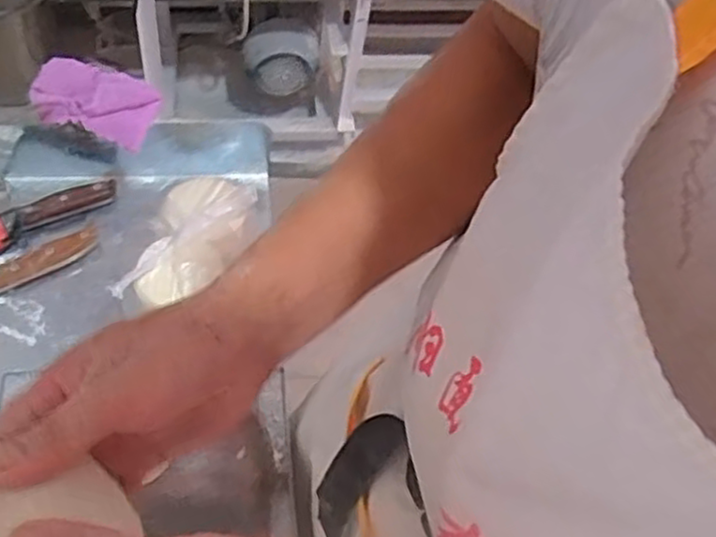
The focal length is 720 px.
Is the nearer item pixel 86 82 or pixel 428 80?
pixel 428 80

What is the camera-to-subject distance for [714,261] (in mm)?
216

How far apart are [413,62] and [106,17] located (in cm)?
99.8

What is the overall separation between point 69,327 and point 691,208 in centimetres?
62.8

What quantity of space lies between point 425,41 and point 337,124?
0.438m

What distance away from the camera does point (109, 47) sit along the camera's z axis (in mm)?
2291

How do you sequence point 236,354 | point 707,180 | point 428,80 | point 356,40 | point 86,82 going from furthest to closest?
point 356,40 > point 86,82 > point 428,80 > point 236,354 > point 707,180

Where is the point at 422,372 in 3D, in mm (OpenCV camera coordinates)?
(30, 53, 380)

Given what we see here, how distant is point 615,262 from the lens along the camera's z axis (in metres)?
0.184

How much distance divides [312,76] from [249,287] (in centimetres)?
180.2

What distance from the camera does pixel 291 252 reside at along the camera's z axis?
1.230ft

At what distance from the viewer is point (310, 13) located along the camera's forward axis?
6.279 ft

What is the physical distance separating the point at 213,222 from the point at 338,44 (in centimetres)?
126.9

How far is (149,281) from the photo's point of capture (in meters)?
0.688

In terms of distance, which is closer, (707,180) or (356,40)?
(707,180)

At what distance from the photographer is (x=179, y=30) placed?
7.382ft

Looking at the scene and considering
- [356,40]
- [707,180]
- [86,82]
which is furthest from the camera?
[356,40]

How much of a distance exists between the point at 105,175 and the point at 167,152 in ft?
0.271

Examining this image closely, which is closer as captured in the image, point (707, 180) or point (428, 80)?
point (707, 180)

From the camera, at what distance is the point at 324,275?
382 millimetres

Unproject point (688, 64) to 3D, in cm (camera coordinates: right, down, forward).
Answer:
(8.8, -5.6, 20.9)

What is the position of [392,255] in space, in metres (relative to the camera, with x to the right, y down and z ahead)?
(0.017, -0.008, 0.411)

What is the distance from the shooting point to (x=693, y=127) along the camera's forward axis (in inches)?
8.45
